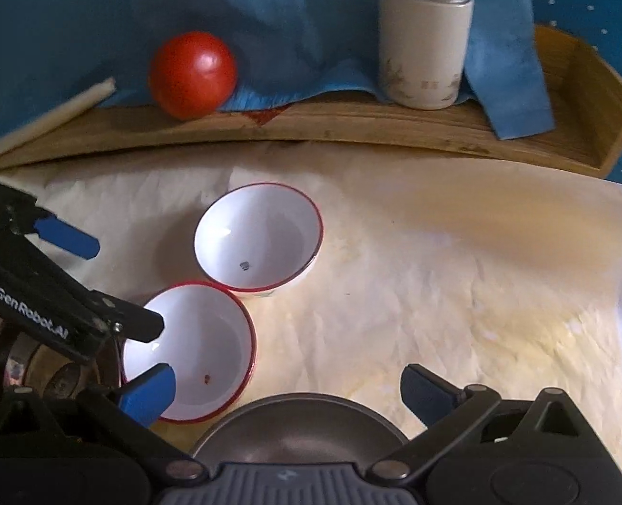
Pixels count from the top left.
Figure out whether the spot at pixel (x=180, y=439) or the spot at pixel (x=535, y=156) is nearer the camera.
the spot at pixel (x=180, y=439)
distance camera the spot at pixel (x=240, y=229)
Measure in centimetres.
26.1cm
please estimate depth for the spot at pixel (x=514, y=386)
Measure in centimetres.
20.0cm
